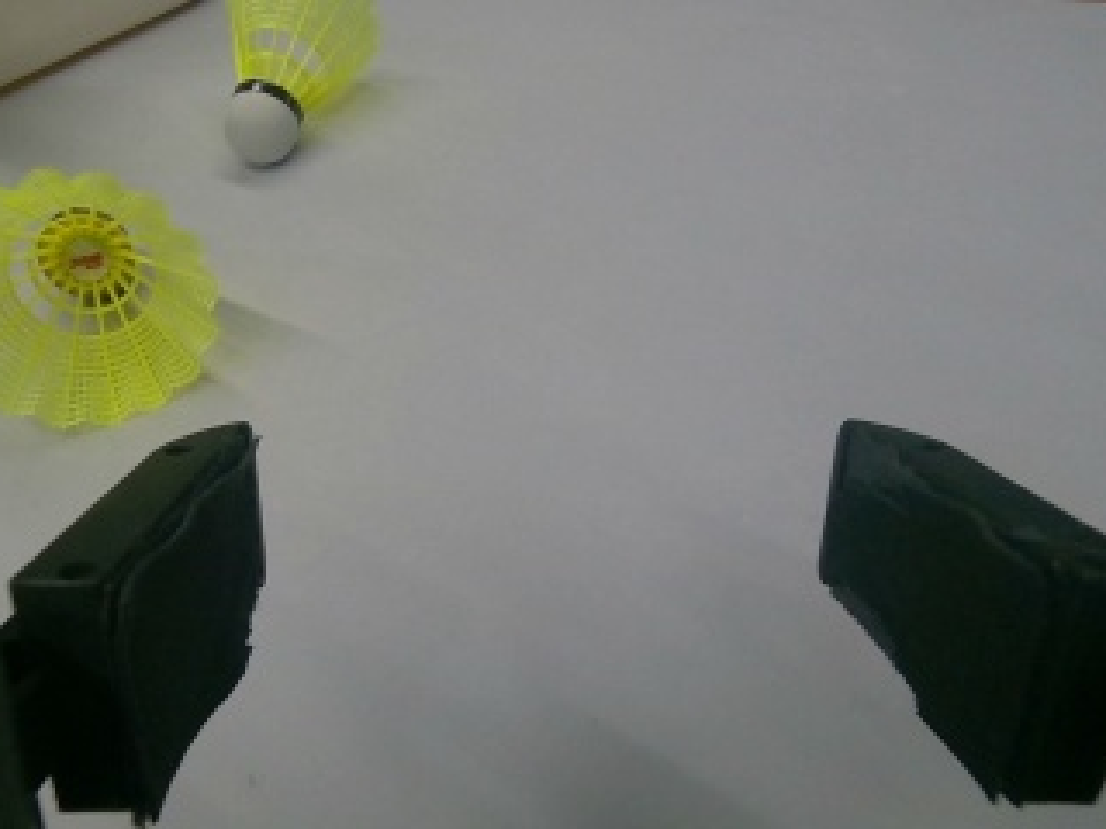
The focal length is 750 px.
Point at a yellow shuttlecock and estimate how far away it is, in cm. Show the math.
Location: (67, 284)
Edge pixels: (67, 177), (67, 426)
Span in the image = 426 - 177 = 249 px
Real span ≈ 6.2 cm
Distance = focal length * real span / span in the image = 750 * 6.2 / 249 = 18.7 cm
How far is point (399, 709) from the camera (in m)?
0.138
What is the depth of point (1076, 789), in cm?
6.7
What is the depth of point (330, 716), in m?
0.138
